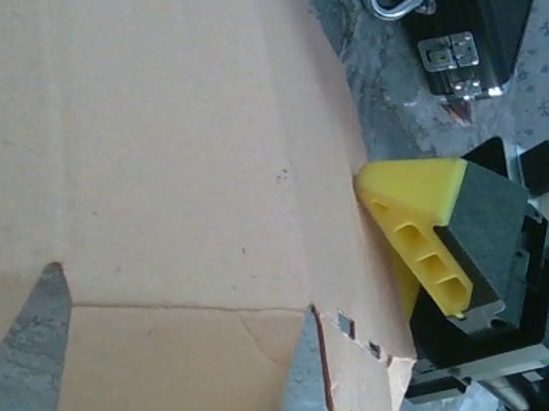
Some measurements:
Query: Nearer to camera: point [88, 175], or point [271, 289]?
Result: point [88, 175]
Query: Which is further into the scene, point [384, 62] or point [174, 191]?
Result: point [384, 62]
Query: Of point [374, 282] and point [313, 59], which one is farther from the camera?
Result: point [313, 59]
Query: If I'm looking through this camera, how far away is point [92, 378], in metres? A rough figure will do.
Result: approximately 0.20 metres
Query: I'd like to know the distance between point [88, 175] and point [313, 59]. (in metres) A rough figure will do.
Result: approximately 0.16 metres
